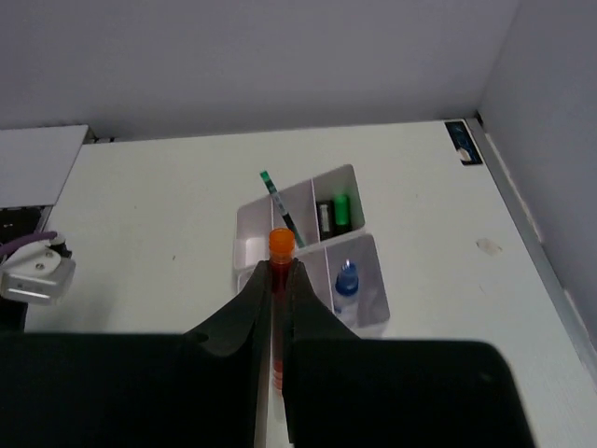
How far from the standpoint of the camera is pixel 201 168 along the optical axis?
2.004ft

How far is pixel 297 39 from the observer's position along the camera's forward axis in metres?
0.573

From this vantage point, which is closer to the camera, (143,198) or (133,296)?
(133,296)

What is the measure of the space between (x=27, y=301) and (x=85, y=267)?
0.745ft

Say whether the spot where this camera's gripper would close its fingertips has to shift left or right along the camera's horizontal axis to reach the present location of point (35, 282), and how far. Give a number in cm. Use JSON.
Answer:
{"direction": "left", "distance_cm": 20.4}

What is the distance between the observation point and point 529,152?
1.781 feet

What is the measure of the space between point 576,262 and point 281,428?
41.5cm

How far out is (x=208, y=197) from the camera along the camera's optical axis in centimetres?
57.4

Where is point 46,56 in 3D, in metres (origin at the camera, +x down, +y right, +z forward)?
(-0.275, -0.401, 0.573)

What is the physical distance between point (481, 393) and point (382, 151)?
62.0 centimetres

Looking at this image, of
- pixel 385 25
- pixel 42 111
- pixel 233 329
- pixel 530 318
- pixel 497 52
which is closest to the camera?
pixel 233 329

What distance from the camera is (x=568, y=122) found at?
1.492ft

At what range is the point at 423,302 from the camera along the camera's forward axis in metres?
0.462

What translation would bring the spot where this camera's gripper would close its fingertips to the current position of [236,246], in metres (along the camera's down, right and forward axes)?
(0.005, -0.071, 0.305)

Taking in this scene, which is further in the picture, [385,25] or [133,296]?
[385,25]

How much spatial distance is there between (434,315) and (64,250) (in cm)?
40.8

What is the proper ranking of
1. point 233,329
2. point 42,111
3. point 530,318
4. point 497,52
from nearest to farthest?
point 233,329
point 530,318
point 497,52
point 42,111

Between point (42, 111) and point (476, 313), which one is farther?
point (42, 111)

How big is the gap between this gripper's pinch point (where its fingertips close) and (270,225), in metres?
0.330

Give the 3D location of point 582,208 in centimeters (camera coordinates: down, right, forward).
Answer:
(-2.6, 34.7, 44.2)

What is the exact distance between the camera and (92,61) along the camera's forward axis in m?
0.584

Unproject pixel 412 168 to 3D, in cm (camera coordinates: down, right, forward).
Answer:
(-10.0, 18.6, 59.4)

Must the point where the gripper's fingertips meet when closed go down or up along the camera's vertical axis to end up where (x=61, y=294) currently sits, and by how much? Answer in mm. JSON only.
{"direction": "down", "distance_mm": 38}

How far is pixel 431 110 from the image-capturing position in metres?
0.696

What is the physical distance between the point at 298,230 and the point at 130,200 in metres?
0.292

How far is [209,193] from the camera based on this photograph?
0.579 m

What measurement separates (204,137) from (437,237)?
0.428 meters
